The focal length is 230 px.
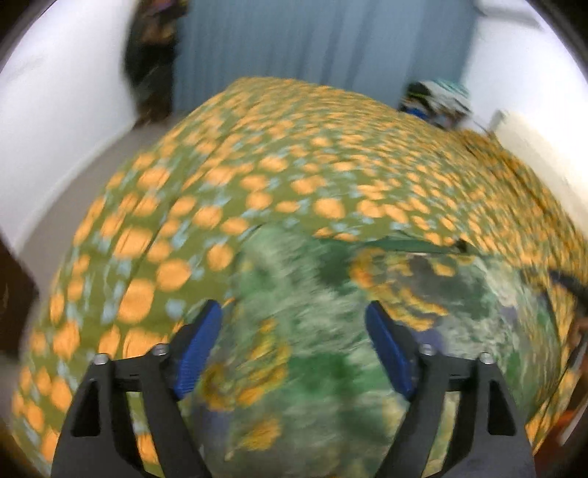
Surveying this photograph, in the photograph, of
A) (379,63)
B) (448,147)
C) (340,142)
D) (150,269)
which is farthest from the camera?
(379,63)

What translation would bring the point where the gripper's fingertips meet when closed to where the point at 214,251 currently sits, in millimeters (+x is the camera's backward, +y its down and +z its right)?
(-119, -27, -89)

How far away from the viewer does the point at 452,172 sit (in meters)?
0.625

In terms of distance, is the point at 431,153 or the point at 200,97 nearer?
the point at 431,153

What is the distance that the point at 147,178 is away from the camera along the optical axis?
295mm

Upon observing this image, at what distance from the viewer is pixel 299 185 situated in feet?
1.203

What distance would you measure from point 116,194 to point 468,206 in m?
0.780

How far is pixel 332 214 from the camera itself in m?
0.336

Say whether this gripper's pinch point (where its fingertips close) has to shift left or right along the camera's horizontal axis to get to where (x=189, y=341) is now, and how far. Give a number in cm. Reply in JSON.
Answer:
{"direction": "left", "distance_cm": 4.1}

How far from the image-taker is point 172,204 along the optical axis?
0.937 ft

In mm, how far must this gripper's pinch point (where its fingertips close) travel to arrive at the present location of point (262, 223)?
180

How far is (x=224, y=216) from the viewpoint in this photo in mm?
287

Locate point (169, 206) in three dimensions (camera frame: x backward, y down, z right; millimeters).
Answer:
(-282, -54, -172)

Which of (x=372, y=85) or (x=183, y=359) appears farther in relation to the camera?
(x=372, y=85)

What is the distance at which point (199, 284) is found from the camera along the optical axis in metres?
0.220

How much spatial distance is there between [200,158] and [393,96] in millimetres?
1938

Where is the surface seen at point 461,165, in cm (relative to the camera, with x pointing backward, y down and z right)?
(-74.6, -35.0, 75.4)

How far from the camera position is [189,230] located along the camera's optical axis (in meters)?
0.259

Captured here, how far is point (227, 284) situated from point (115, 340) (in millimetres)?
135

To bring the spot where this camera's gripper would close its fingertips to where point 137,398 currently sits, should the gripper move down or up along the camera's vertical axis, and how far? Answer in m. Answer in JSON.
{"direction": "down", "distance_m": 0.091}

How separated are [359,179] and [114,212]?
1.390ft

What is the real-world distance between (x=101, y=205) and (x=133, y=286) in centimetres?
14.8

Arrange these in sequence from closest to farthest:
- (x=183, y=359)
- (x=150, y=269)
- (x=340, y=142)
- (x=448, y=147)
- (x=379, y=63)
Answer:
(x=183, y=359), (x=150, y=269), (x=340, y=142), (x=448, y=147), (x=379, y=63)

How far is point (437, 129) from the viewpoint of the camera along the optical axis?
4.016ft

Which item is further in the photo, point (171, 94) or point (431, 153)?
point (171, 94)

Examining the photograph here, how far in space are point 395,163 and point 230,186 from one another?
17.04 inches

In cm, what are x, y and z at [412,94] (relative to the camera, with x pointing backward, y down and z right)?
(-151.1, -137.4, 110.7)
